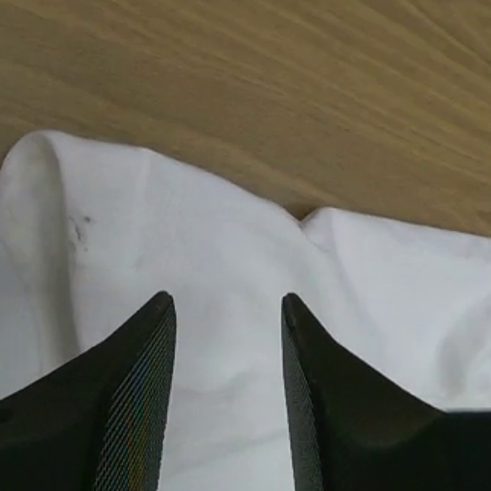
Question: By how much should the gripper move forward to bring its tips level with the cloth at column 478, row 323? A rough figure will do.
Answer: 3 inches

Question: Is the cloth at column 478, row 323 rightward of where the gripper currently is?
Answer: yes

